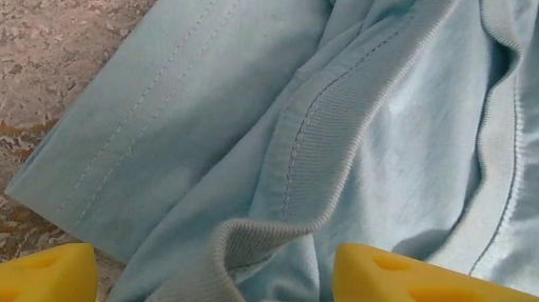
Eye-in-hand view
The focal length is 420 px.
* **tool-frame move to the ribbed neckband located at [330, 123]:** 3.2 cm to the right, 1.9 cm up, 3.4 cm forward
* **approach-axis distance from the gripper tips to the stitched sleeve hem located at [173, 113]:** 4.7 cm
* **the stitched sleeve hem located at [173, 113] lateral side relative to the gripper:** left
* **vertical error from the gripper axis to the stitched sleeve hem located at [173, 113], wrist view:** 1.6 cm up
